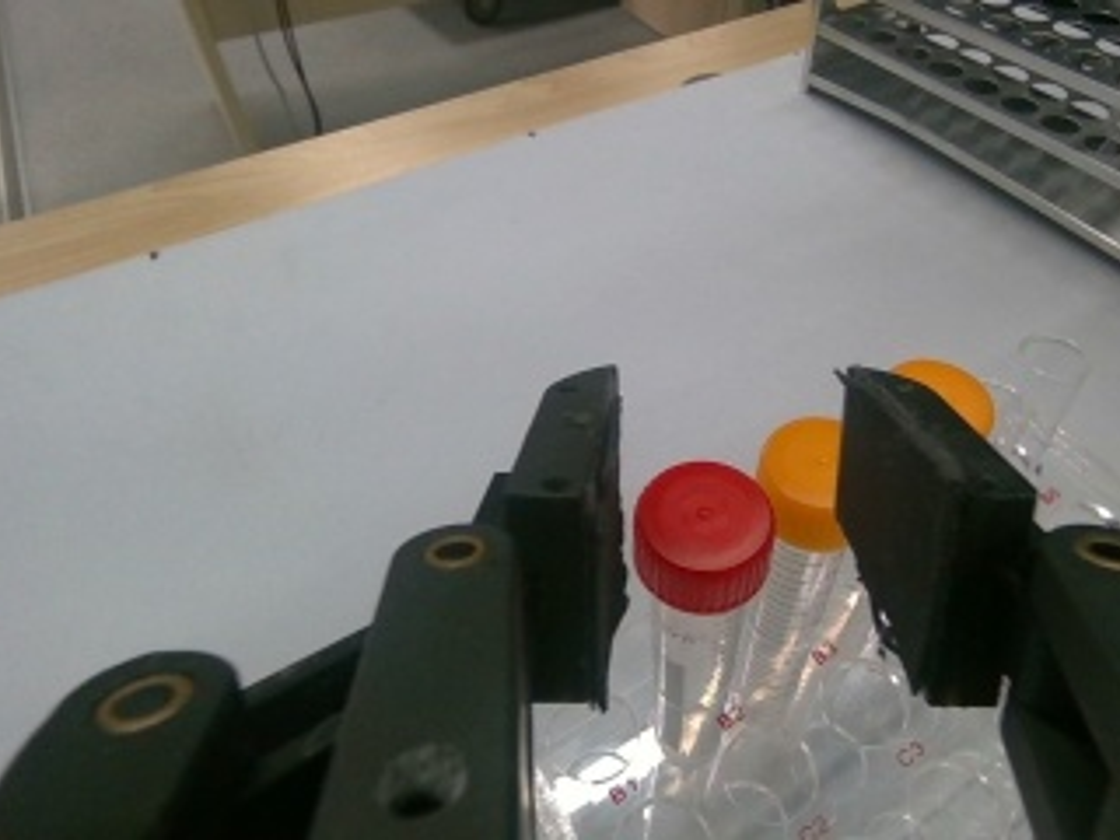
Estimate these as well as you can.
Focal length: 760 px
The z-distance from the camera to the red cap at pixel (701, 512) is 112 mm.
The estimated width of the red cap at pixel (701, 512) is 20 mm.
